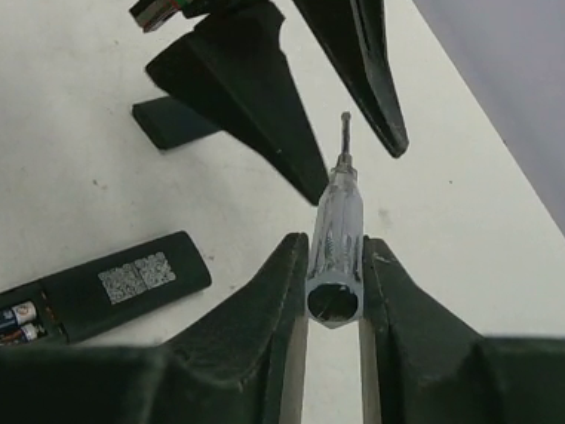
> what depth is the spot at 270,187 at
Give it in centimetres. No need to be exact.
I'd say 45 cm.
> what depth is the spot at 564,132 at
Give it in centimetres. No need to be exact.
I'd say 65 cm.
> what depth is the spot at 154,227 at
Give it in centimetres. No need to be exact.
I'd say 38 cm.
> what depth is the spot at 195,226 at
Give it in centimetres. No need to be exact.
I'd say 39 cm.
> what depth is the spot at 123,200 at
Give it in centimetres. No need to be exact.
I'd say 38 cm.
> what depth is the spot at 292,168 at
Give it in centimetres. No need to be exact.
I'd say 21 cm.
